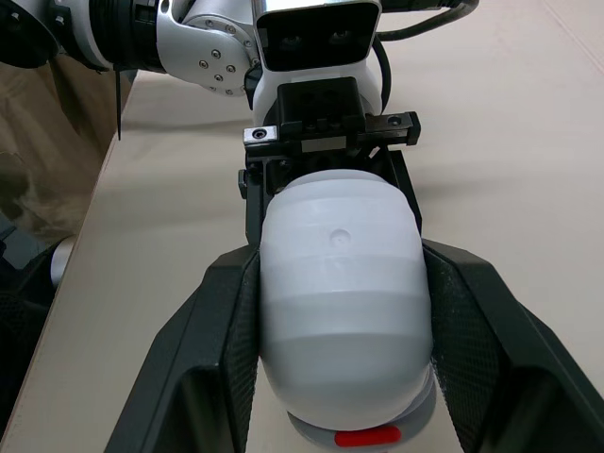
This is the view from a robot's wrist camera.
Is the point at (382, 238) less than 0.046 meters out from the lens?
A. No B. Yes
A
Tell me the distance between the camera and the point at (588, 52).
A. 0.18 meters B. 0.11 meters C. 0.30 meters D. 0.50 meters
C
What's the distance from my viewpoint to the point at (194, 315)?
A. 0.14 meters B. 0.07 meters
B
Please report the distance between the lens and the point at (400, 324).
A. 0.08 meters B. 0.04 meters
A
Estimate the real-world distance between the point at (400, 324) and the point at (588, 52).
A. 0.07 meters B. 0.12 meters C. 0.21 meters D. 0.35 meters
D
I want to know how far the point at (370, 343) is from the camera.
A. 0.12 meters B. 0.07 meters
B
